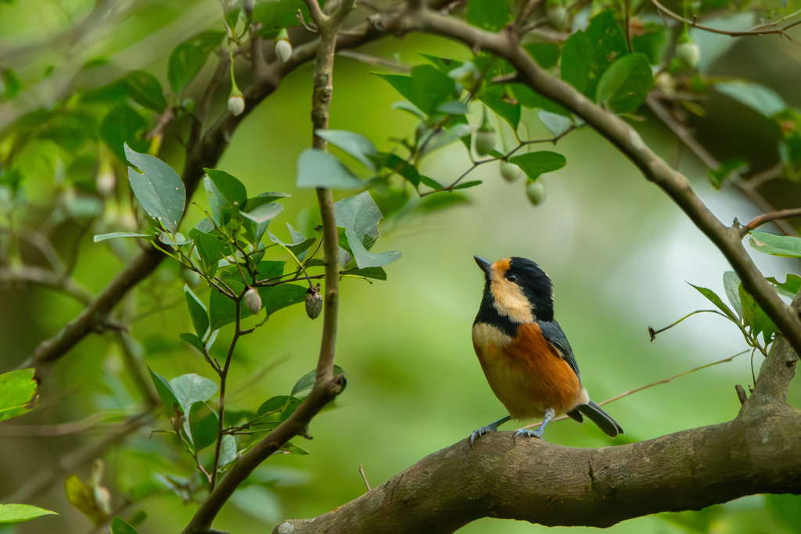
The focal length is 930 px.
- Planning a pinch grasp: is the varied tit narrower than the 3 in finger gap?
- Yep
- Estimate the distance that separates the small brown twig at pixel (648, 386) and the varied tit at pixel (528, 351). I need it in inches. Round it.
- 4 in
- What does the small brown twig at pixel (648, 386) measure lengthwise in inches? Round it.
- 5 in
